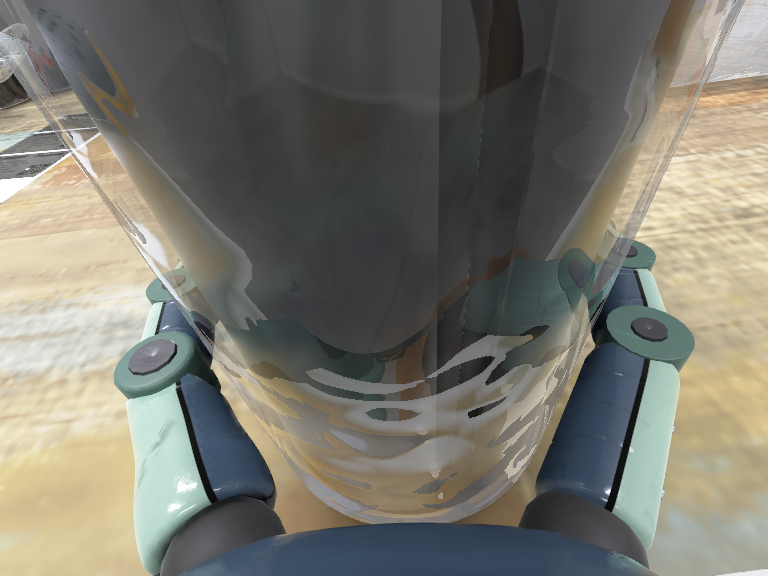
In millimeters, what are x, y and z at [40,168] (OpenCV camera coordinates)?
(-285, -99, 306)

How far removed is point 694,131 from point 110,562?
36.4cm

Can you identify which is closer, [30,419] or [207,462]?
[207,462]

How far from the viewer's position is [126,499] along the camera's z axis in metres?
0.110

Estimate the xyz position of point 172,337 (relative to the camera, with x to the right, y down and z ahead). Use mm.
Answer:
(-37, 9, 64)

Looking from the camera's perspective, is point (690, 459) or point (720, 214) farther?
point (720, 214)

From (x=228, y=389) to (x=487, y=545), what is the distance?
0.123 meters

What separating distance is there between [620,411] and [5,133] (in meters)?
0.576

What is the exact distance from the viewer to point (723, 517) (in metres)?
0.094

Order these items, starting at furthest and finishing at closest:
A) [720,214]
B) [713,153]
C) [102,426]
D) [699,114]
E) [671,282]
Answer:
[699,114] > [713,153] > [720,214] > [671,282] > [102,426]

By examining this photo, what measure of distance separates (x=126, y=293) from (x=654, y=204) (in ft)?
0.887

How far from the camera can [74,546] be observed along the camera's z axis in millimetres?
103

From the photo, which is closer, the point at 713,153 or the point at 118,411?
the point at 118,411

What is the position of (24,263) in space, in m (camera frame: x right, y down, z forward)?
(-0.202, -0.014, 0.207)

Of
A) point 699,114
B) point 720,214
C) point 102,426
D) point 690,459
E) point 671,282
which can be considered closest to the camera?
point 690,459

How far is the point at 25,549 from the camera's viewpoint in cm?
10.3

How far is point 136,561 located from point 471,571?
11.3cm

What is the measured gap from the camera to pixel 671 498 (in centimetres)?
9.8

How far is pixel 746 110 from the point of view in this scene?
0.262 m

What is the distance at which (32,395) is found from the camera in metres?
0.141

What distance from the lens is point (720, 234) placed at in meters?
0.170

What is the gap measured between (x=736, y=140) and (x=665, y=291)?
0.544 ft

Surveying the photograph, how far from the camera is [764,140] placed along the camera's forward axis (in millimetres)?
229
